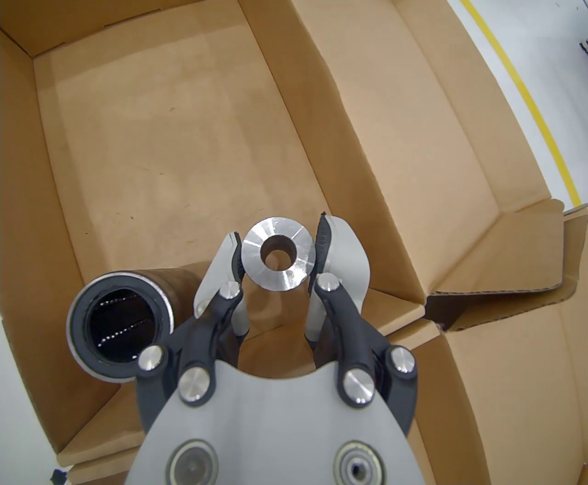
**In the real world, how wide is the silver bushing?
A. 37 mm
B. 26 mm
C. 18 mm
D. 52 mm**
A

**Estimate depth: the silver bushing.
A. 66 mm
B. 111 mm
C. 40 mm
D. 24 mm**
B

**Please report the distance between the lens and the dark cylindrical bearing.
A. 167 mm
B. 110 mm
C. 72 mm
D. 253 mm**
B

